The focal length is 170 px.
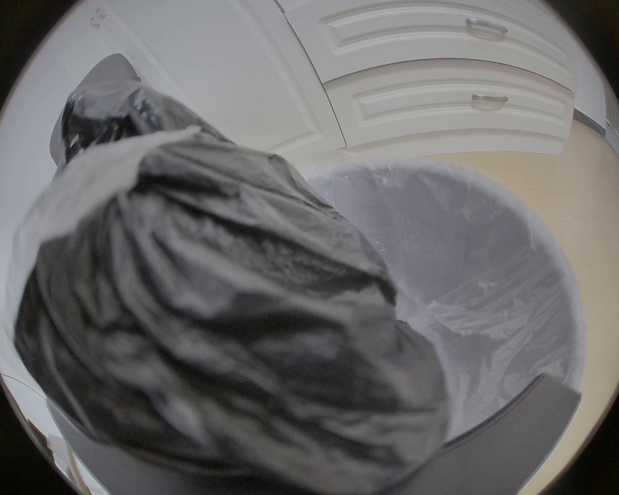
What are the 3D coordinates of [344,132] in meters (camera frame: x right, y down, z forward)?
(0.092, -0.302, 0.380)

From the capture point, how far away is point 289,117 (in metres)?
0.362

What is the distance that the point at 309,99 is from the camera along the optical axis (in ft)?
1.037

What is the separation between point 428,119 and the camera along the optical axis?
11.34 inches

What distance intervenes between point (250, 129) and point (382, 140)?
36.9cm

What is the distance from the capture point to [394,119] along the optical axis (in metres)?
0.316

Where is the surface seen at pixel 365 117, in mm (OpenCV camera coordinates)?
(137, -319, 333)

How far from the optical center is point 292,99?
0.319 m

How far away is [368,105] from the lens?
0.998 feet

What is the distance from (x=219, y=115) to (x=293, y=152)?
9.85 inches

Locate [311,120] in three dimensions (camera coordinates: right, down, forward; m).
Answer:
(0.006, -0.327, 0.362)

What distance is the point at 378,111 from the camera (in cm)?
31.2

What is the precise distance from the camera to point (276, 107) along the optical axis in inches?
13.43

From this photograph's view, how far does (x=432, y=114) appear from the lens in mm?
275
